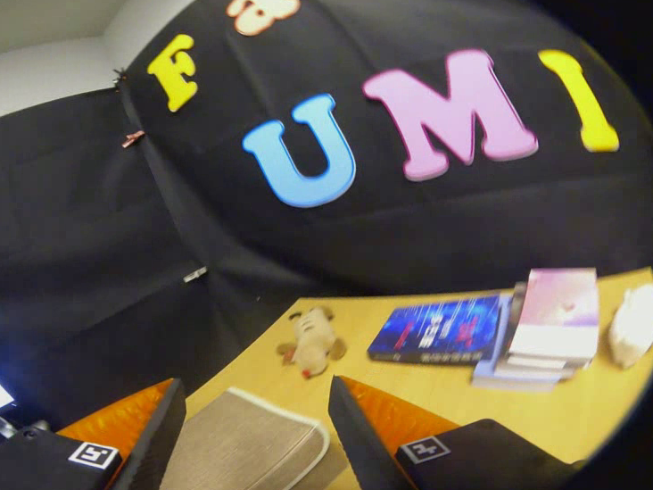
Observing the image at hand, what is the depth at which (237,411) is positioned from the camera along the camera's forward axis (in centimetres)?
34.9

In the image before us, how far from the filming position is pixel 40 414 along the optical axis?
0.495 m

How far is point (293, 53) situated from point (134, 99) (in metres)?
0.959

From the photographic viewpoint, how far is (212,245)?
118.6cm

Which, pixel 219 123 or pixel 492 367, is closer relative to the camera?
pixel 492 367

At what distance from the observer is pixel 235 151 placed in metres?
0.932

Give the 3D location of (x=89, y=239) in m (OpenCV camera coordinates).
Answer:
(-0.915, -0.043, 0.874)

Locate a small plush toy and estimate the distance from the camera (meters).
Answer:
(312,342), 0.644 meters

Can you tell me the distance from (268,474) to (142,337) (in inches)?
38.56

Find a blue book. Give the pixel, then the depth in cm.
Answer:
(439, 330), 53.0 cm

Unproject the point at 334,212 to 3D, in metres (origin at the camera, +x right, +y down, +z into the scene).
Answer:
(0.028, -0.109, 0.868)

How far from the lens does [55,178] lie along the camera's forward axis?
2.618 ft

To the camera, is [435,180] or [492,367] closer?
[492,367]

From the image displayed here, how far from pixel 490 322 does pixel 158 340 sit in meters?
1.150

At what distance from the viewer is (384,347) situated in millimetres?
563

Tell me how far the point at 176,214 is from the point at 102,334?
674 millimetres

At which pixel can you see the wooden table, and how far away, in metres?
[466,395], 0.394 metres

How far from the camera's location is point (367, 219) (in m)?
0.821

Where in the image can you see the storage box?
(238, 462)

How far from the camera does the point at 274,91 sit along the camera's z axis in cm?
75.8

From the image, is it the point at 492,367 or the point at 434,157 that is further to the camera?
the point at 434,157
